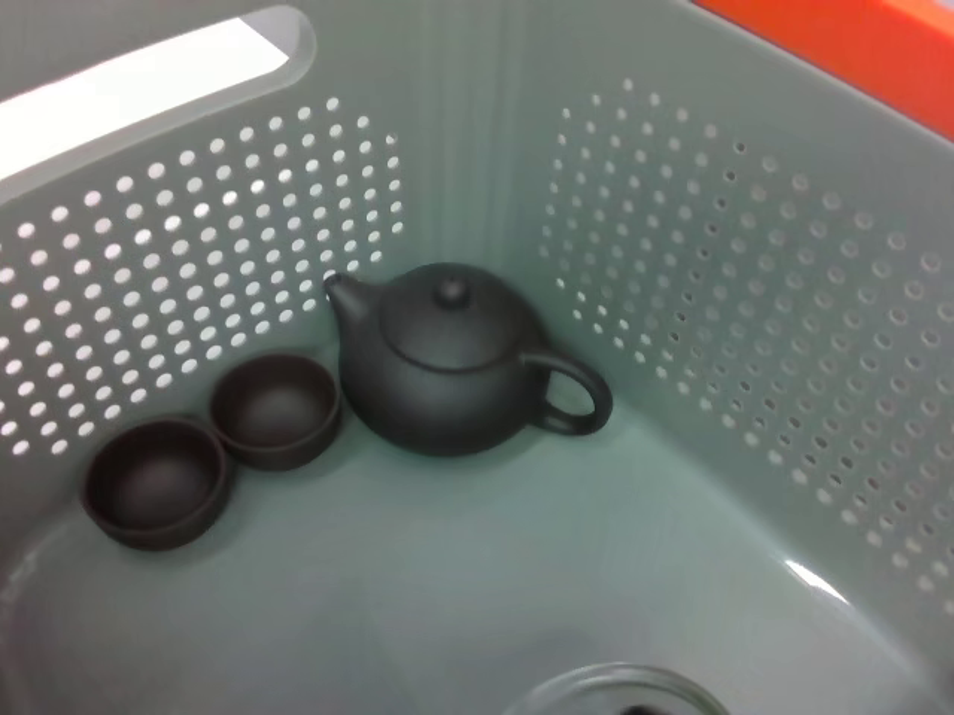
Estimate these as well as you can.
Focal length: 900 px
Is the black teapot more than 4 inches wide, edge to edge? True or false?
False.
